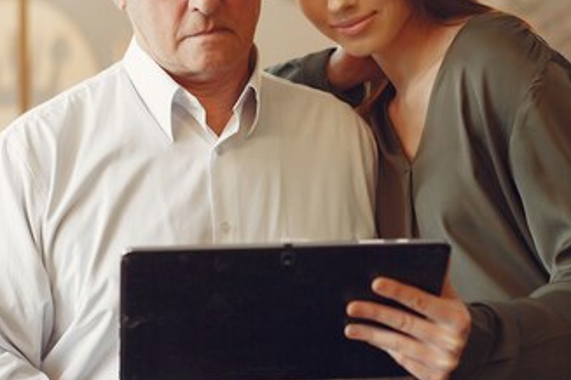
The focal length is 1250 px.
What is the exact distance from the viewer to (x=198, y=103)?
5.58 feet

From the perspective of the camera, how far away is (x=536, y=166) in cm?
157

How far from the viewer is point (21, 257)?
1.61 meters

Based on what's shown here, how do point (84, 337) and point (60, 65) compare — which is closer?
point (84, 337)

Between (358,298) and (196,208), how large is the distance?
1.22 feet

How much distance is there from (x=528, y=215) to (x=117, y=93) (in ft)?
1.91

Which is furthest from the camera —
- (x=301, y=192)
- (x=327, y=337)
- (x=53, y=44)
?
(x=53, y=44)

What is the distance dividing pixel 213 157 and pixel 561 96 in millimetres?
466

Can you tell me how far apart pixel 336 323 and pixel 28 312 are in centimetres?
45

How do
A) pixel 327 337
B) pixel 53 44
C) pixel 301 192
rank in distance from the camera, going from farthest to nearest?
pixel 53 44 > pixel 301 192 > pixel 327 337

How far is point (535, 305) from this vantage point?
1492 millimetres

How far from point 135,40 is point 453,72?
0.45 meters

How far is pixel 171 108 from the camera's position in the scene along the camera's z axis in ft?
5.56

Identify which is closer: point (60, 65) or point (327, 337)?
point (327, 337)

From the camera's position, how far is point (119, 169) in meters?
1.67

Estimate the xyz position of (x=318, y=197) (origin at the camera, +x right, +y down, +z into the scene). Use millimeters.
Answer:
(46, 11, 1751)

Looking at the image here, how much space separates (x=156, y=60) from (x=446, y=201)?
17.2 inches

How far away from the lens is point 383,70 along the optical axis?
6.19 ft

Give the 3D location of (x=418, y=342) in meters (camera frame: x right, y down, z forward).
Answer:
(0.15, 0.17, 1.39)

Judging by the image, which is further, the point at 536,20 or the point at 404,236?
the point at 536,20

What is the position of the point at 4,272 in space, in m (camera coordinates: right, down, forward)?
(-0.37, 0.11, 1.62)

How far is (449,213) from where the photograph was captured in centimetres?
166

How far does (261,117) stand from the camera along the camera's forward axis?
1771 mm
